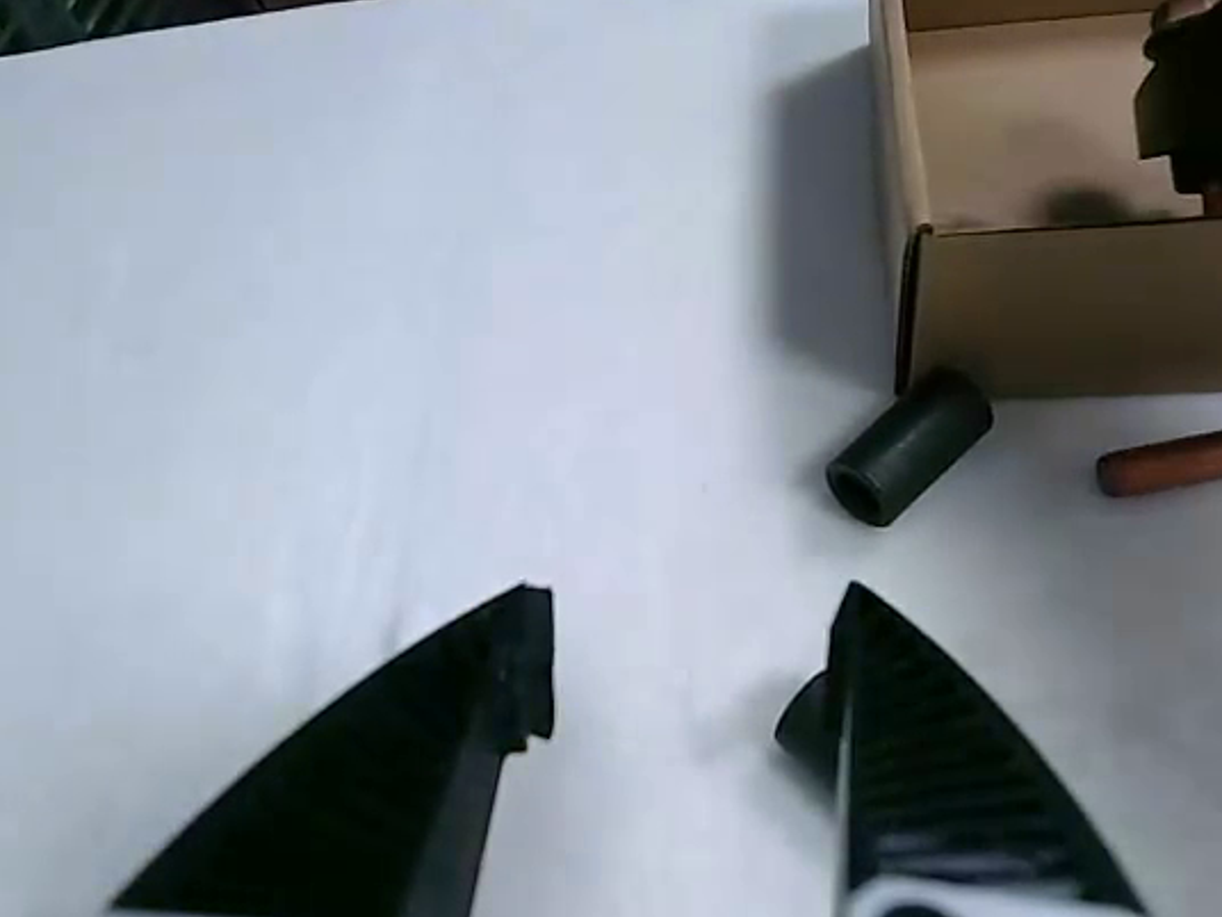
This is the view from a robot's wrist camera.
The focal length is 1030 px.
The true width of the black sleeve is 17 mm.
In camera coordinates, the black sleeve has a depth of 210 mm.
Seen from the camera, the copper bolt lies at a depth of 203 mm.
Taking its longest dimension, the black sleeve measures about 38 mm.
